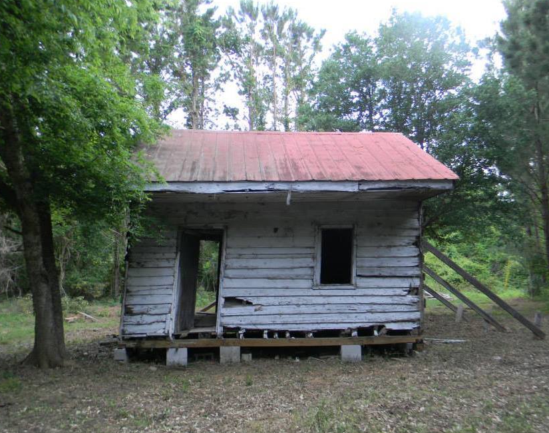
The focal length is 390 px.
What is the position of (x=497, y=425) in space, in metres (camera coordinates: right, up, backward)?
(2.46, -2.30, -4.36)

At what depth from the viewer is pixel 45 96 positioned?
4.59 m

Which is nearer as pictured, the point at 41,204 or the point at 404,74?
the point at 41,204

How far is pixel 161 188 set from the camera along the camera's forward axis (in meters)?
6.52

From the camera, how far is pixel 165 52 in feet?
62.3

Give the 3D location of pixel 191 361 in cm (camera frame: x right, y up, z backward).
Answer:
(-162, -282, -769)

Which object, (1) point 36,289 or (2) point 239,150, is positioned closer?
(1) point 36,289

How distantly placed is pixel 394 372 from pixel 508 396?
1818 millimetres

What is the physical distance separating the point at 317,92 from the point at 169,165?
37.5 feet

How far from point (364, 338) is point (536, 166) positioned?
8.96 metres

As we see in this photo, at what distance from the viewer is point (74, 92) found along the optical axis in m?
5.17

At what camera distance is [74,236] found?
16.4 m

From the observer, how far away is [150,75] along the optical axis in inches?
284

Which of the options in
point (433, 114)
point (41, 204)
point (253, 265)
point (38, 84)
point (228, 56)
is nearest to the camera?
point (38, 84)

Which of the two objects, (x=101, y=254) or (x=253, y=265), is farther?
(x=101, y=254)

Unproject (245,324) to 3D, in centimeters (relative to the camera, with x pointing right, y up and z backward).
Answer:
(-56, -205, -750)

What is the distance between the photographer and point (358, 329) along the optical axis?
25.9ft

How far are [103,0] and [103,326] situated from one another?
1076cm

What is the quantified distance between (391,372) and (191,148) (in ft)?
19.3

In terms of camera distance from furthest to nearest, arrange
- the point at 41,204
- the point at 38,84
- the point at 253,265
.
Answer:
the point at 253,265 > the point at 41,204 > the point at 38,84

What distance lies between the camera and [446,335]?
9923 mm

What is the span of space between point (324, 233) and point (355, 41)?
32.0 feet

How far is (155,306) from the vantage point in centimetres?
735
